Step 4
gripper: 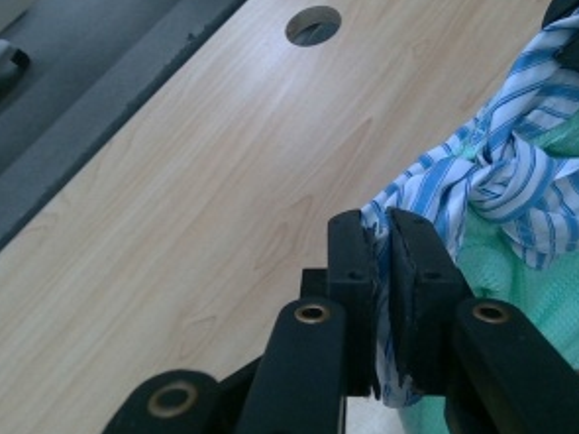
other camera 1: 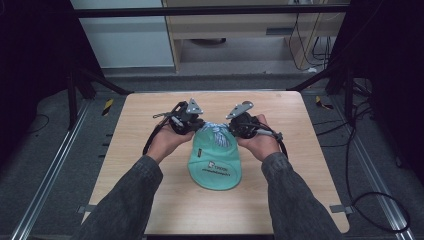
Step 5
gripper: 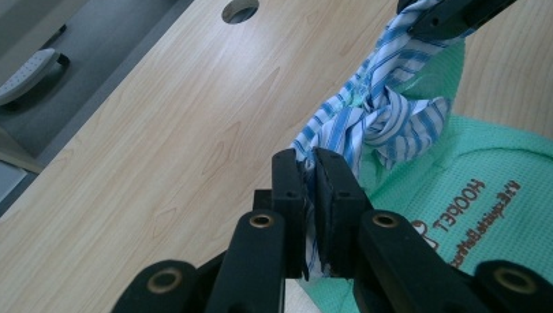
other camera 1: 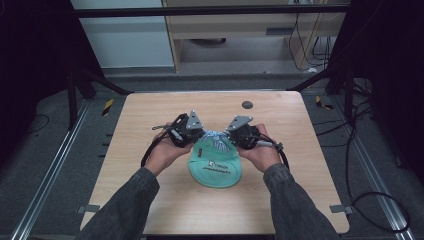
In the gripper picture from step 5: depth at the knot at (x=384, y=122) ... 10.1 cm
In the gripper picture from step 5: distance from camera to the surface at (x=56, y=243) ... 28.0 cm
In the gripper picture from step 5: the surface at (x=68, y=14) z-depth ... 101.1 cm
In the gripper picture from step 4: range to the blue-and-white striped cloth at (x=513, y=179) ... 9.6 cm
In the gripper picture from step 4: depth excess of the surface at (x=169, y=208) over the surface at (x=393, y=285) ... 22.5 cm
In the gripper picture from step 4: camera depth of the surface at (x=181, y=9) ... 132.9 cm
